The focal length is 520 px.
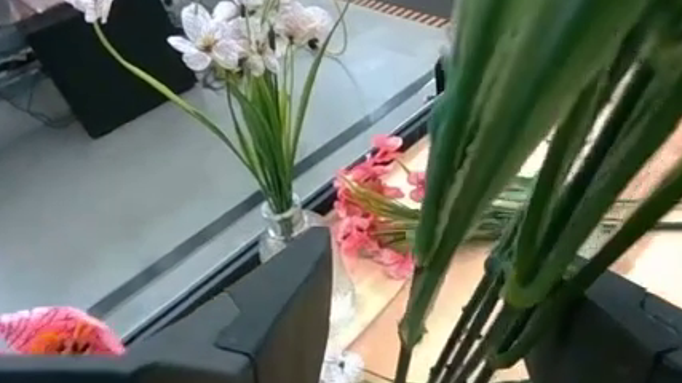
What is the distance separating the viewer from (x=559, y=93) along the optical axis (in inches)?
2.45

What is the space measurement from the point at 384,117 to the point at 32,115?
78.64 inches

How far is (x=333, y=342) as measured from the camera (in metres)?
0.440

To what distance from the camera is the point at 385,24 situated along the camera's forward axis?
9.100ft

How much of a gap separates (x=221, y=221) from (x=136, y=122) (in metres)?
1.016

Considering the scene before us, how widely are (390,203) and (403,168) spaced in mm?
48

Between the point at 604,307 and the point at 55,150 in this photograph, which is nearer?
the point at 604,307

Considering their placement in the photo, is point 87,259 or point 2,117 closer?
point 87,259

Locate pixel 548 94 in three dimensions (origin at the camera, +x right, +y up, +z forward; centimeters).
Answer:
(2.6, 1.2, 6.2)

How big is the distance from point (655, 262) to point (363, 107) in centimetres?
188.1

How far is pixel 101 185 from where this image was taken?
89.36 inches

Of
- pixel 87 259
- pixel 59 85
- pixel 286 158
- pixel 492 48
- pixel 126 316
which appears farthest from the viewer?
pixel 59 85

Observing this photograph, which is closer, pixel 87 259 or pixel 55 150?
pixel 87 259

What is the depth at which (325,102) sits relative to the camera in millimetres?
2338

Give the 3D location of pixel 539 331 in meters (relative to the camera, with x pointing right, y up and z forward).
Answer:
(0.033, -0.023, 0.086)

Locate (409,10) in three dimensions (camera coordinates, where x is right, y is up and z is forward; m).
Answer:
(0.388, 1.024, 2.841)

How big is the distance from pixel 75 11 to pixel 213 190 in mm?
1067

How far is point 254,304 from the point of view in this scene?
0.073 m

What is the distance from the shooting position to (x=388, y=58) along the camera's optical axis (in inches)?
98.37

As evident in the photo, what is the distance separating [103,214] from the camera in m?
2.121

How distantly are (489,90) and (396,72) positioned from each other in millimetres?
2388

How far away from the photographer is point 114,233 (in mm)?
2010

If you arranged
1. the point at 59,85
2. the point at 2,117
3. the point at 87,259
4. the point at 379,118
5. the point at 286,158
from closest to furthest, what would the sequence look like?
the point at 286,158 → the point at 87,259 → the point at 379,118 → the point at 59,85 → the point at 2,117
